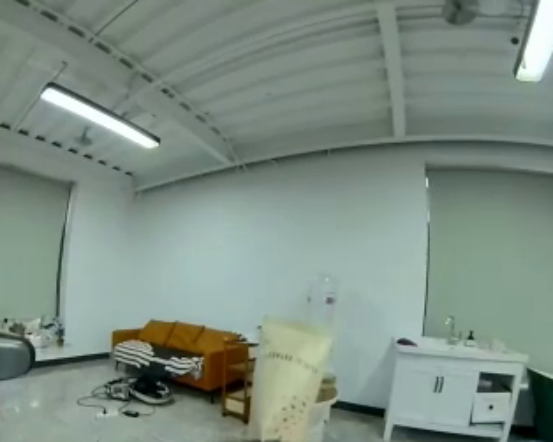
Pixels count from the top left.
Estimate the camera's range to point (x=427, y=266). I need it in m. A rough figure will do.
2.43 m
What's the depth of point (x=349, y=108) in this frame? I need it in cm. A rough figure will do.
273 cm
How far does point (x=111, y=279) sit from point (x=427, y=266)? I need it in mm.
4314 mm
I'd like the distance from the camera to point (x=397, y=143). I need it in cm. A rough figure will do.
292 cm
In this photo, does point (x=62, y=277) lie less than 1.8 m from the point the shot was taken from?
no
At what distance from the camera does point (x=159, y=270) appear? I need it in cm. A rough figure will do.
373 cm
